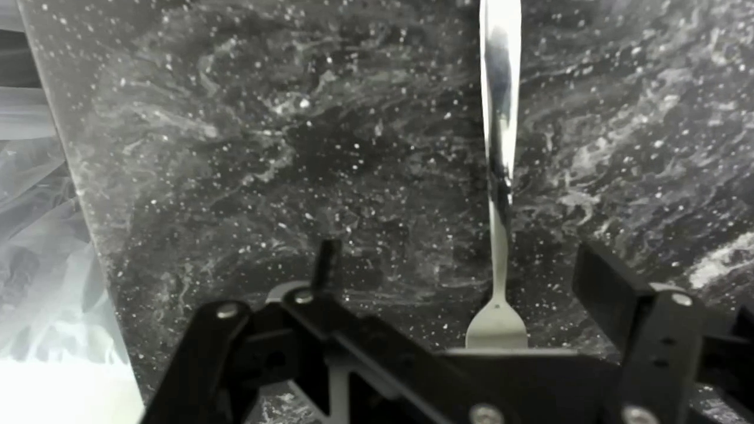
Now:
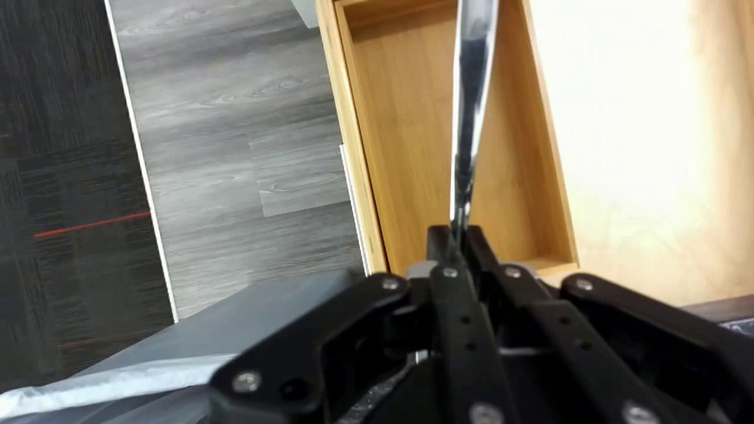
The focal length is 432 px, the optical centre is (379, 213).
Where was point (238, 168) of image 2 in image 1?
out of view
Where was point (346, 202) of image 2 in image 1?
out of view
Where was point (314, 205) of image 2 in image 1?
out of view
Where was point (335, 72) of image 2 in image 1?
out of view
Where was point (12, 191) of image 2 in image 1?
out of view
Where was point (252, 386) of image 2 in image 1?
on the gripper
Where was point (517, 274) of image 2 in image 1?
on the gripper
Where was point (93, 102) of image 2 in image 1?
out of view
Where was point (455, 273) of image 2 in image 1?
on the gripper
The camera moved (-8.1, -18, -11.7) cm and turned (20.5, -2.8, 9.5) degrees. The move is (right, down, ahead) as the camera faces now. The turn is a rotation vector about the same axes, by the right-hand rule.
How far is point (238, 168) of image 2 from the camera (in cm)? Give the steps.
Same point in image 1: out of view, so can't triangulate
Estimated depth ≈ 115.1 cm
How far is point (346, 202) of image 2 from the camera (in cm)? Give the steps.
Same point in image 1: out of view, so can't triangulate
Estimated depth ≈ 114.1 cm
